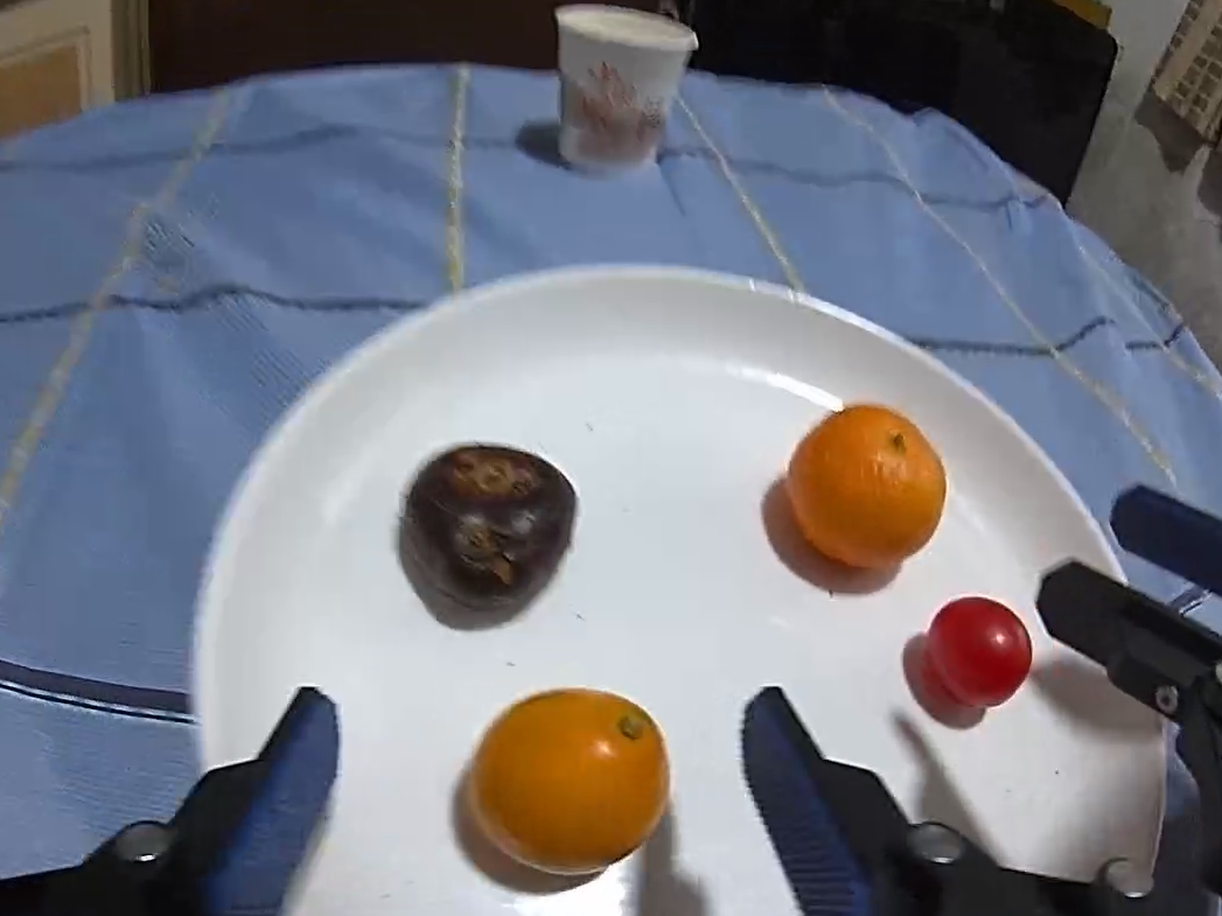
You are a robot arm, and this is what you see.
Q: Hey, how wide's the orange @ 571,785 in mm?
A: 36
Q: Depth comparison between the small red tomato @ 979,655 and the orange @ 571,785: which is farther?
A: small red tomato
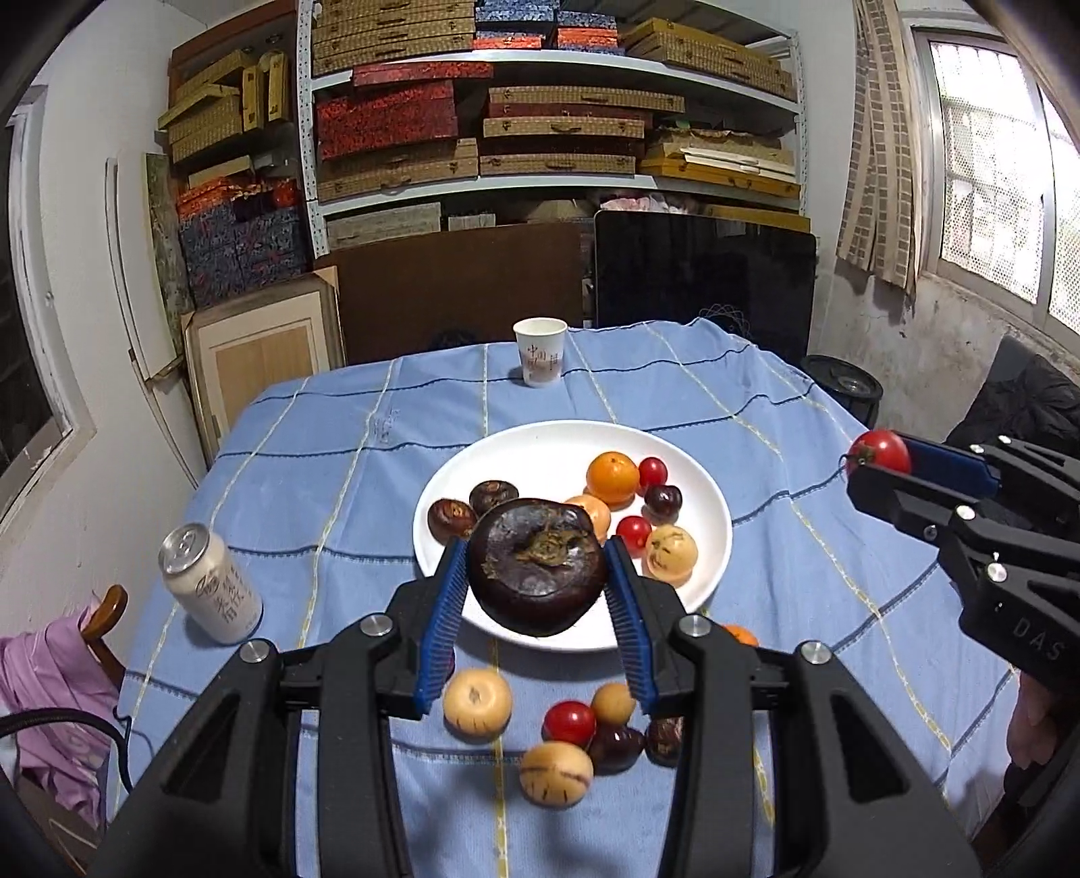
Q: Hey, how wide's the paper cup in mm?
A: 58
Q: Depth comparison between the red tomato @ 572,720 and the white plate: which is farther?
A: white plate
